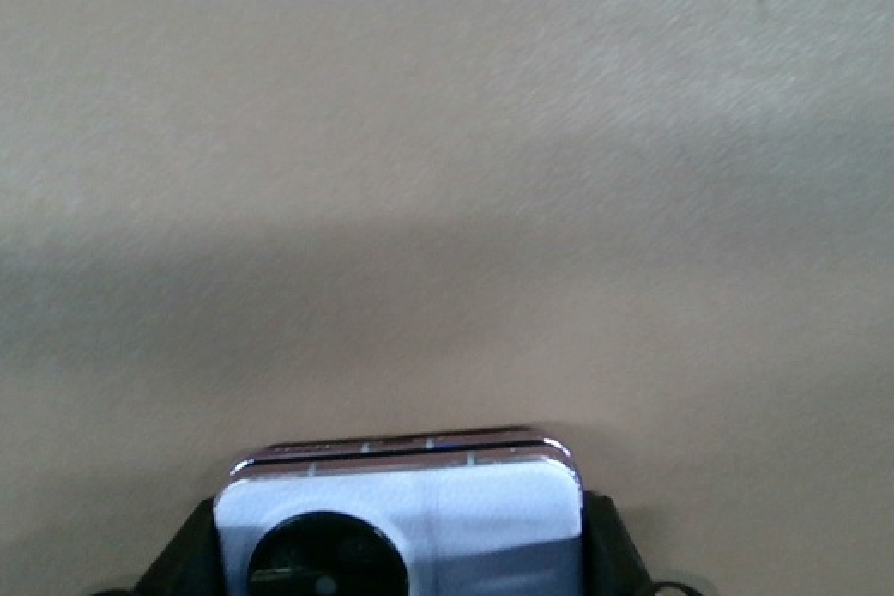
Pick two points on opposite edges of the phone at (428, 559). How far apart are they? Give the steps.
Actual size ≈ 7.3 cm
Endpoints: (224, 570), (581, 552)
Apparent size = √((581 - 224)² + (570 - 552)²) = 357 px
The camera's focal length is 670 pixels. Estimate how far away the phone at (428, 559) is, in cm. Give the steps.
Distance from the camera = focal length · actual size / apparent size = 670 · 7.3 / 357 = 13.7 cm
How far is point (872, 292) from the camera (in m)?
0.143
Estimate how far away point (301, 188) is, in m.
0.138
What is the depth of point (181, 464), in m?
0.145
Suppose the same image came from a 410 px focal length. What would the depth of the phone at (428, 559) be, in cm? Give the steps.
Distance from the camera = focal length · actual size / apparent size = 410 · 7.3 / 357 = 8.4 cm
